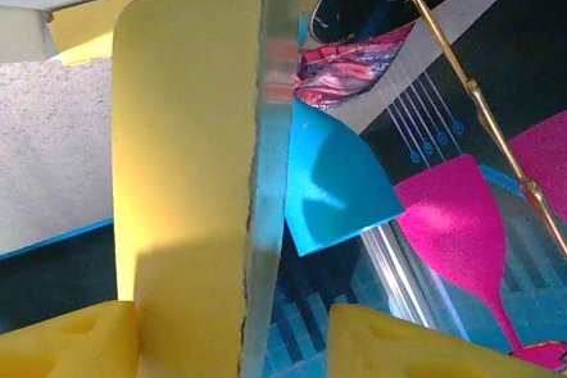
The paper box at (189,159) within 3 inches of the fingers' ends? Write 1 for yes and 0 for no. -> 1
